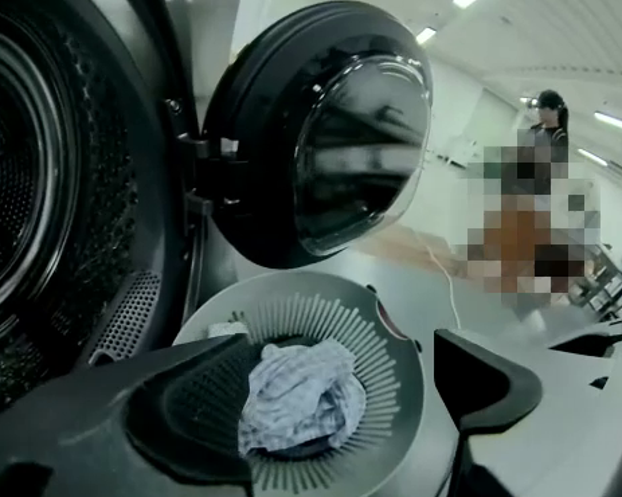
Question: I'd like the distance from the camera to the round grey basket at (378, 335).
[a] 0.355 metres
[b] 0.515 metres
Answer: a

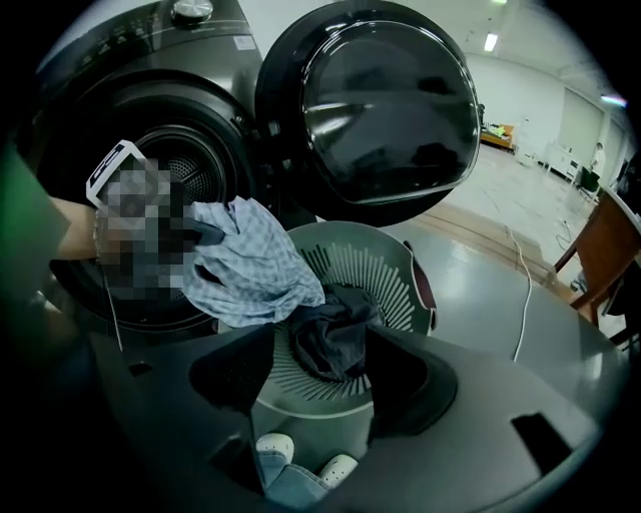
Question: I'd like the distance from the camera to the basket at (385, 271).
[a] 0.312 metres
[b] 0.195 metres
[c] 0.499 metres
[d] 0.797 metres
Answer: a

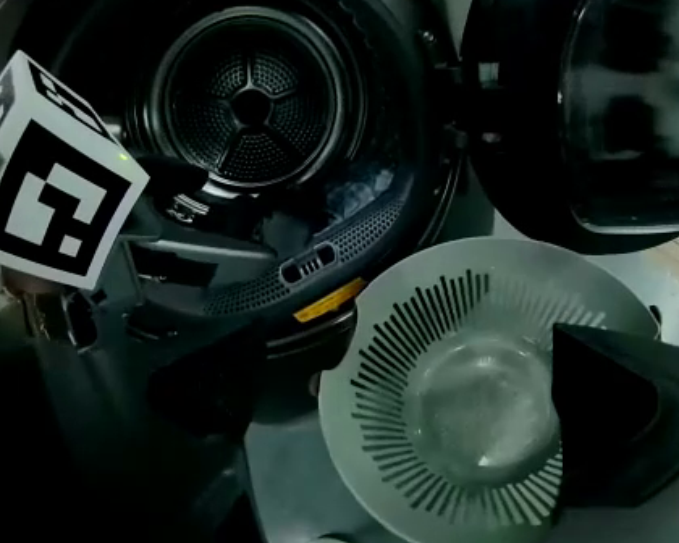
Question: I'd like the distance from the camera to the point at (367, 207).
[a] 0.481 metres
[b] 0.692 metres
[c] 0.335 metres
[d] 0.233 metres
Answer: c

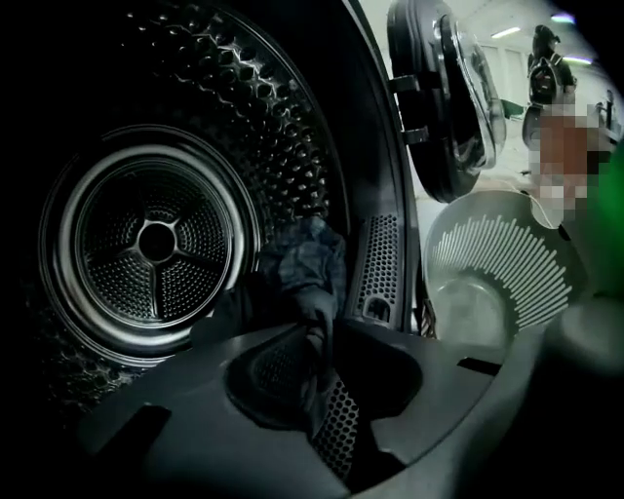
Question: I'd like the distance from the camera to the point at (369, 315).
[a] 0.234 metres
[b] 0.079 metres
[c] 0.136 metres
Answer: c

